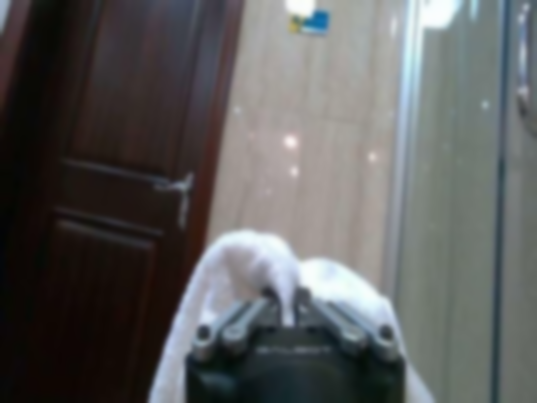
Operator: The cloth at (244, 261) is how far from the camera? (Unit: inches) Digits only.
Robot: 8.4
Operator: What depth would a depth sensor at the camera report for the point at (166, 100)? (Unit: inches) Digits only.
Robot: 38.5
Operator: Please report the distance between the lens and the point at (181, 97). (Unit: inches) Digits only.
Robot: 38.3
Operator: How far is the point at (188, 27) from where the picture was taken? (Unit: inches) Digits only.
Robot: 39.9
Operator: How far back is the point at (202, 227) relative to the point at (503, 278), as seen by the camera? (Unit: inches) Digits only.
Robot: 16.6
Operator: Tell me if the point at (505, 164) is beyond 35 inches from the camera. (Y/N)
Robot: N.
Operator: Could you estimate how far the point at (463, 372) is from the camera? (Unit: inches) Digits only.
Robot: 15.9
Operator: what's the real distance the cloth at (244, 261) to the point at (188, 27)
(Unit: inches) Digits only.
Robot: 39.6
